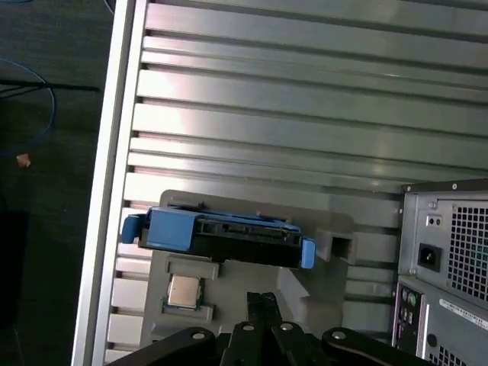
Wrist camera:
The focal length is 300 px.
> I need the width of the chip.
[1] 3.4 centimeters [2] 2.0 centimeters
[1] 3.4 centimeters
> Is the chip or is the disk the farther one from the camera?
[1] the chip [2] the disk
[1] the chip
